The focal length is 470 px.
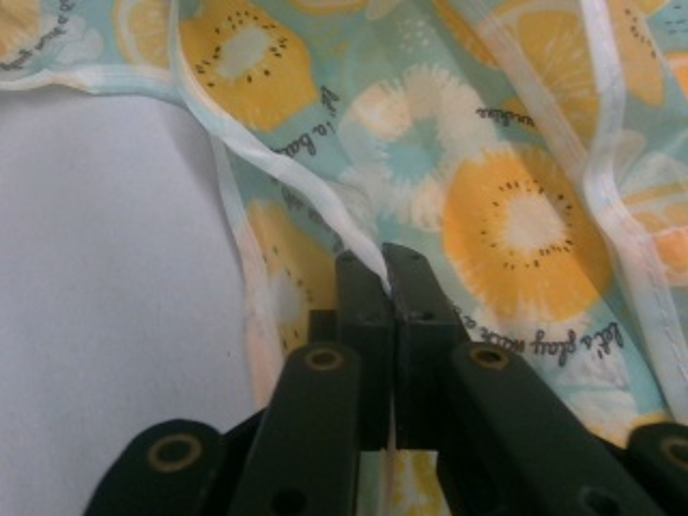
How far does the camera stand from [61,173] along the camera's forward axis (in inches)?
4.39

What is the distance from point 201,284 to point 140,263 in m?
0.031

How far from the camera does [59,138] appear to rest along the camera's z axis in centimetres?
11.6

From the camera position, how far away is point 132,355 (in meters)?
0.109

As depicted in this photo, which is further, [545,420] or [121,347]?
[121,347]

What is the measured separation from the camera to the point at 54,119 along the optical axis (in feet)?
0.393

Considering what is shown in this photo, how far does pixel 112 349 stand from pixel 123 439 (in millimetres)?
21

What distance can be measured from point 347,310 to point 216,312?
0.028m

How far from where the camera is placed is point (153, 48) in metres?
0.131

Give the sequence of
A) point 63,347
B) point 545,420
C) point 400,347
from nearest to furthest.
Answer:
point 545,420
point 400,347
point 63,347

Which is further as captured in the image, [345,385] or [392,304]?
[392,304]

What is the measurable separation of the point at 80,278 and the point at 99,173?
0.027 metres

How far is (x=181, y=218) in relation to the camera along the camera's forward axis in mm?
105

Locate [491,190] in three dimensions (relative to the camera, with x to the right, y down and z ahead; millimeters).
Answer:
(32, -15, 101)

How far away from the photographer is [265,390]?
9.0cm

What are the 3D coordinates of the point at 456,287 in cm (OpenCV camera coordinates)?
(2.3, 0.6, 9.7)

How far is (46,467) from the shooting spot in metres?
0.101
